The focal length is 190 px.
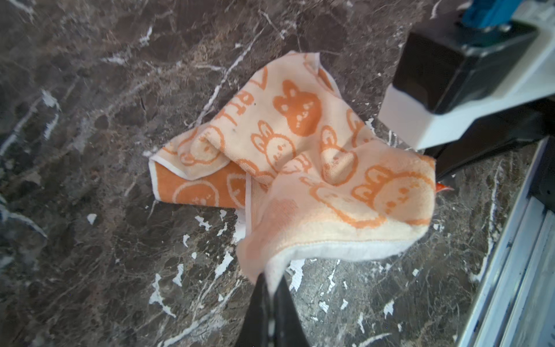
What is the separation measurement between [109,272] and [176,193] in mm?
100

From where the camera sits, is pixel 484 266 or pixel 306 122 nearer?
pixel 306 122

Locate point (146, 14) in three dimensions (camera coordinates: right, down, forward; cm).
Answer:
(-16.4, -19.9, 26.0)

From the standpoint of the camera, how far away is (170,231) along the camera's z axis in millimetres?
217

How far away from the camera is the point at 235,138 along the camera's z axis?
0.600 ft

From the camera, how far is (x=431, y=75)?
77 mm

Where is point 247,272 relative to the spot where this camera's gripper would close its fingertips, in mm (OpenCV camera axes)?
(-13, 5, 24)

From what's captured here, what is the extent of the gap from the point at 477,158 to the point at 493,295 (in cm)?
24.1

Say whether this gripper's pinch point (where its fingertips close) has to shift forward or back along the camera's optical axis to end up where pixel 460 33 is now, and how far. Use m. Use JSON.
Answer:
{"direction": "back", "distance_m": 0.023}

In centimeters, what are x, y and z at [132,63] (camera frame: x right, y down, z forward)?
(-17.3, -12.9, 24.6)

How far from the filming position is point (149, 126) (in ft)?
0.77

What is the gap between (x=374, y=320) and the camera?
22.6cm

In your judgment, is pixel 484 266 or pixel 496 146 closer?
pixel 496 146

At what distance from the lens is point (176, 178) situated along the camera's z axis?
218mm

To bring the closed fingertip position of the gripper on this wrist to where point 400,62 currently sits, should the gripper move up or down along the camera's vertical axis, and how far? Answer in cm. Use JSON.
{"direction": "up", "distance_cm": 9.7}

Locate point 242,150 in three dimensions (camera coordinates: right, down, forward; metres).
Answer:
(-0.026, -0.020, 0.185)

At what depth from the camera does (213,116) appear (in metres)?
0.25

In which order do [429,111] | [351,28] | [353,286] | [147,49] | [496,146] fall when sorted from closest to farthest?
[429,111], [496,146], [353,286], [147,49], [351,28]

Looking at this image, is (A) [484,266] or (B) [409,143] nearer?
(B) [409,143]

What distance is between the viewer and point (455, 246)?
0.26 meters

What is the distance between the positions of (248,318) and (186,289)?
7.03 inches

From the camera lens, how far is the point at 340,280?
22.9cm

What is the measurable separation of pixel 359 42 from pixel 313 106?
0.17 metres

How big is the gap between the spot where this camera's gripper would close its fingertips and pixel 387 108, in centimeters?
10.3

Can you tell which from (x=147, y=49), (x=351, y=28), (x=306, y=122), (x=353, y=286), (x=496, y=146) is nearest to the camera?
(x=496, y=146)

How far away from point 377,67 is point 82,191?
1.350 ft

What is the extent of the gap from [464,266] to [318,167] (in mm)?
248
